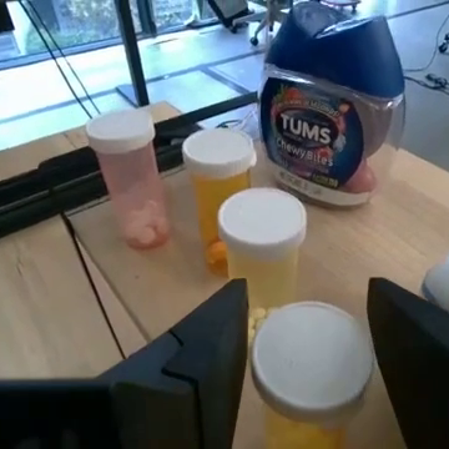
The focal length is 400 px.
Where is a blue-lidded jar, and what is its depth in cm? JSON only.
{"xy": [333, 75], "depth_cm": 16.9}
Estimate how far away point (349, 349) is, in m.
0.088
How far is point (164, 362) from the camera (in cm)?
6.3
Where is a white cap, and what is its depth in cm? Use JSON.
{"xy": [311, 348], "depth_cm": 8.8}
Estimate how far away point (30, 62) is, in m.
3.031
